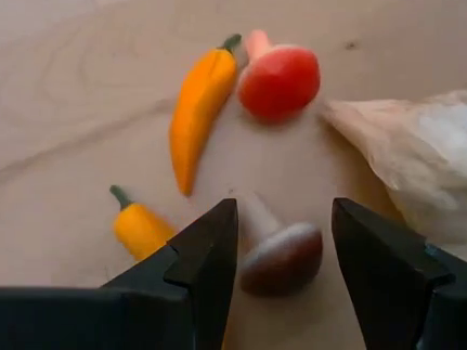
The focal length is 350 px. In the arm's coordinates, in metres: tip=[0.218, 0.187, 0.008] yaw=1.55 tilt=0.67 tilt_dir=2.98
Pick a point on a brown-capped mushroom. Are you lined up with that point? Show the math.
Brown-capped mushroom: at (276, 255)
Where the gripper would land if it went straight down: (283, 221)
Offset right in the picture ≈ -0.003 m
Offset up in the picture ≈ -0.011 m
Picture right, in the arm's axes = (cos(yaw), sin(yaw)) = (cos(1.55), sin(1.55)) = (0.021, 1.000)
Picture up, in the arm's axes = (-sin(yaw), cos(yaw)) = (-1.000, 0.021)
Move = offset right × picture right + offset up × picture up = -0.003 × (0.021, 1.000) + (-0.011) × (-1.000, 0.021) = (0.011, -0.003) m
New position = tip + move = (0.218, 0.187) + (0.011, -0.003) = (0.229, 0.184) m
Distance to move = √(0.011² + (-0.003)²) = 0.011 m
Lined up (within 0.02 m)? 0.011 < 0.02, so yes
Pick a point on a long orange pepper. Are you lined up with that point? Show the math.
Long orange pepper: at (198, 111)
Where the gripper would land if it went straight down: (283, 221)
Offset right in the picture ≈ -0.028 m
Offset up in the picture ≈ 0.036 m
Picture right, in the arm's axes = (cos(yaw), sin(yaw)) = (cos(1.55), sin(1.55)) = (0.021, 1.000)
Picture up, in the arm's axes = (-sin(yaw), cos(yaw)) = (-1.000, 0.021)
Move = offset right × picture right + offset up × picture up = -0.028 × (0.021, 1.000) + 0.036 × (-1.000, 0.021) = (-0.037, -0.027) m
New position = tip + move = (0.218, 0.187) + (-0.037, -0.027) = (0.181, 0.160) m
Distance to move = √((-0.037)² + (-0.027)²) = 0.046 m
Lined up (within 0.02 m)? 0.046 ≥ 0.02, so no
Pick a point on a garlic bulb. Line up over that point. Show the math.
Garlic bulb: at (451, 164)
Where the gripper would land if it went straight down: (283, 221)
Offset right in the picture ≈ 0.037 m
Offset up in the picture ≈ 0.010 m
Picture right, in the arm's axes = (cos(yaw), sin(yaw)) = (cos(1.55), sin(1.55)) = (0.021, 1.000)
Picture up, in the arm's axes = (-sin(yaw), cos(yaw)) = (-1.000, 0.021)
Move = offset right × picture right + offset up × picture up = 0.037 × (0.021, 1.000) + 0.010 × (-1.000, 0.021) = (-0.009, 0.037) m
New position = tip + move = (0.218, 0.187) + (-0.009, 0.037) = (0.209, 0.224) m
Distance to move = √((-0.009)² + 0.037²) = 0.038 m
Lined up to begin with (within 0.02 m)? 0.038 ≥ 0.02, so no
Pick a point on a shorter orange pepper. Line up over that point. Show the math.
Shorter orange pepper: at (139, 227)
Where the gripper would land if it went straight down: (283, 221)
Offset right in the picture ≈ -0.045 m
Offset up in the picture ≈ -0.002 m
Picture right, in the arm's axes = (cos(yaw), sin(yaw)) = (cos(1.55), sin(1.55)) = (0.021, 1.000)
Picture up, in the arm's axes = (-sin(yaw), cos(yaw)) = (-1.000, 0.021)
Move = offset right × picture right + offset up × picture up = -0.045 × (0.021, 1.000) + (-0.002) × (-1.000, 0.021) = (0.001, -0.045) m
New position = tip + move = (0.218, 0.187) + (0.001, -0.045) = (0.219, 0.142) m
Distance to move = √(0.001² + (-0.045)²) = 0.045 m
Lined up to begin with (within 0.02 m)? 0.045 ≥ 0.02, so no
